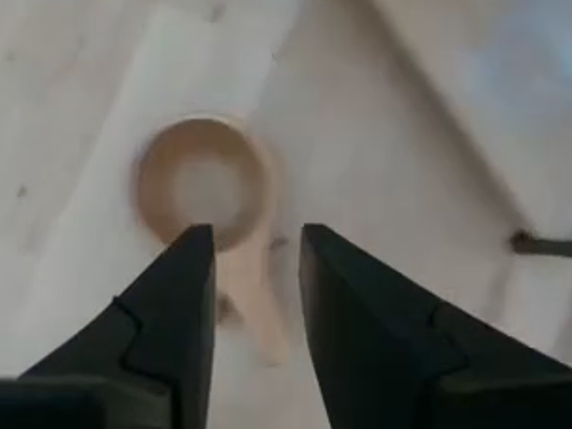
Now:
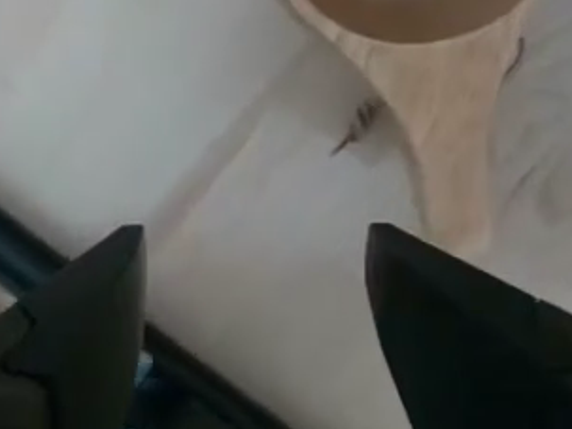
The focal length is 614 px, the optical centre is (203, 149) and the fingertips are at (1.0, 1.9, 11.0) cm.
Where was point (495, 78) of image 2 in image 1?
[263, 260]
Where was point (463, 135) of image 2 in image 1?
[259, 295]
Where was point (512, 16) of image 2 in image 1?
[260, 229]
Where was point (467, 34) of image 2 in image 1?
[244, 243]
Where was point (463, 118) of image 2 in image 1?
[255, 284]
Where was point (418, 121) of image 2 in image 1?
[237, 292]
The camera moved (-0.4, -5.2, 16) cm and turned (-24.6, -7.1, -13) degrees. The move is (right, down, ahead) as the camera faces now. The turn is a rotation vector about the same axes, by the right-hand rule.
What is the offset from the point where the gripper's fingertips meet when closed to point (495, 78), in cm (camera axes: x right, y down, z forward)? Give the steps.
Match in image 1: (263, 260)
Lens distortion: small
Corrected for the turn = (263, 260) rotated by (24.6, 7.1, 13) degrees = (346, 14)
Disparity in x = 346 - 495 = -149 px
Pixels from centre = 346 - 203 = 143 px
Depth = (focal length * move right - pixels from centre * move ahead) / disparity = (614 * (-0.4) - 143 * 16) / (-149) = (-245.6 - 2288) / (-149) = -2533.6 / (-149) = 17.0 cm
Right of the camera = (x - centre x) * depth / focal length = (495 - 203) * 17.0 / 614 = 8.1 cm
Down from the camera = (y - centre y) * depth / focal length = (78 - 149) * 17.0 / 614 = -2.0 cm
Offset = (right, down, depth) - fingertips = (8.1, -2.0, 17.0) - (1.0, 1.9, 11.0) = (7.1, -3.9, 6.0) cm
Is that point where the fingertips would close? no
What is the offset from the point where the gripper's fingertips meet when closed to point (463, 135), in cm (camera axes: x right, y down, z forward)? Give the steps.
Match in image 1: (259, 295)
Lens distortion: small
Corrected for the turn = (259, 295) rotated by (24.6, 7.1, 13) degrees = (332, 47)
Disparity in x = 332 - 463 = -131 px
Pixels from centre = 332 - 203 = 129 px
Depth = (focal length * move right - pixels from centre * move ahead) / disparity = (614 * (-0.4) - 129 * 16) / (-131) = (-245.6 - 2064) / (-131) = -2309.6 / (-131) = 17.6 cm
Right of the camera = (x - centre x) * depth / focal length = (463 - 203) * 17.6 / 614 = 7.5 cm
Down from the camera = (y - centre y) * depth / focal length = (135 - 149) * 17.6 / 614 = -0.4 cm
Offset = (right, down, depth) - fingertips = (7.5, -0.4, 17.6) - (1.0, 1.9, 11.0) = (6.5, -2.3, 6.6) cm
Is that point where the fingertips would close? no
